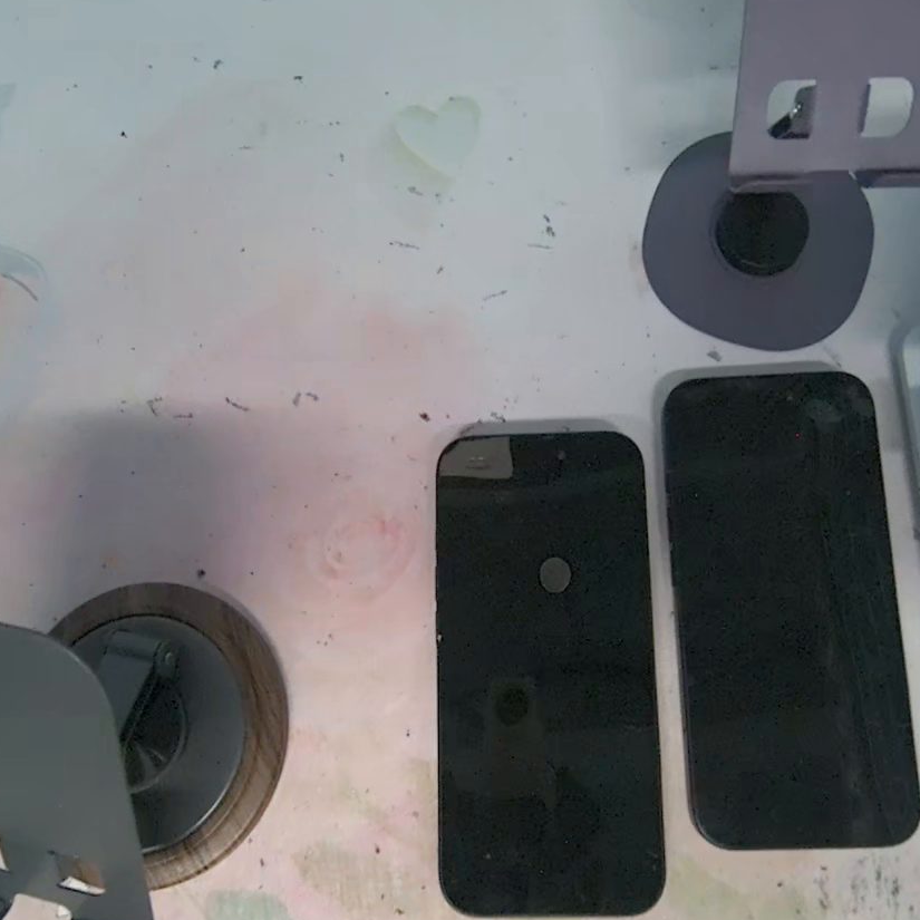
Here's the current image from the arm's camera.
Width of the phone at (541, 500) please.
Best guess: 7.2 centimetres.
